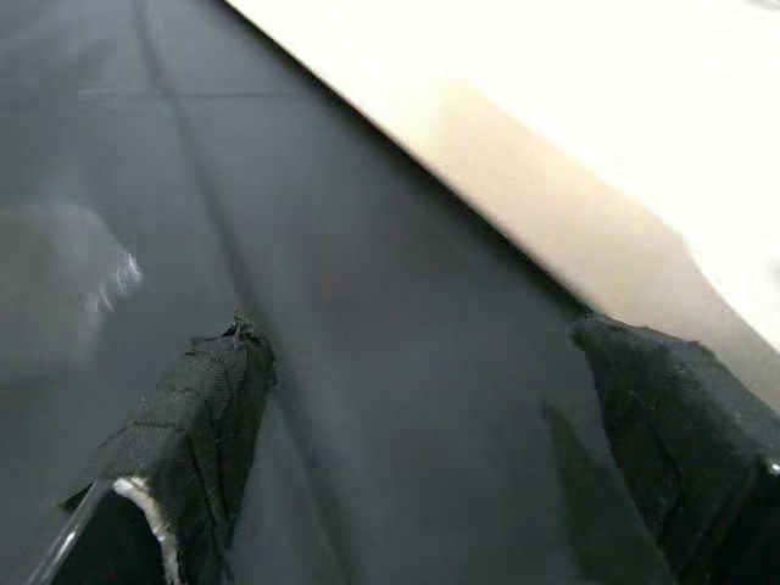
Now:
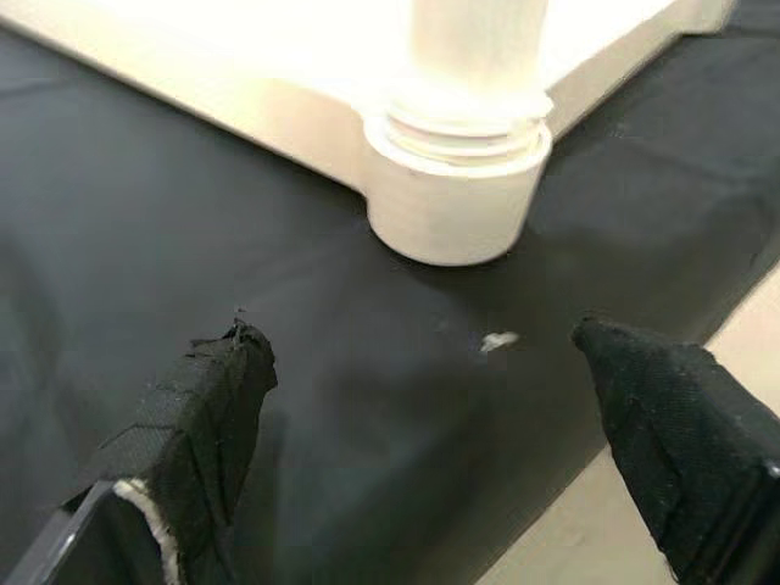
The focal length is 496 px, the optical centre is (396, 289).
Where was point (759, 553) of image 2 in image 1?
on the gripper
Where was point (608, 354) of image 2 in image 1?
on the gripper
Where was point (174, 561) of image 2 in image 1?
on the gripper
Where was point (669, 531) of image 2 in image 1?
on the gripper
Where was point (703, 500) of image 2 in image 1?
on the gripper
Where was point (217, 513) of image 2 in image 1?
on the gripper
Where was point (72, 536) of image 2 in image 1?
on the gripper
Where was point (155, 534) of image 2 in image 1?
on the gripper
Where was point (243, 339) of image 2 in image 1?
on the gripper
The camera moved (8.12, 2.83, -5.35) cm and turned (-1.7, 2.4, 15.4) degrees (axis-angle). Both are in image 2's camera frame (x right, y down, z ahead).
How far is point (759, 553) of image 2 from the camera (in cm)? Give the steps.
Match in image 1: it moves with the camera, so can't triangulate
Depth by eye ≈ 6.1 cm
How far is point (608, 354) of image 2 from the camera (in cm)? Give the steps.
Match in image 1: it moves with the camera, so can't triangulate
Depth by eye ≈ 9.3 cm
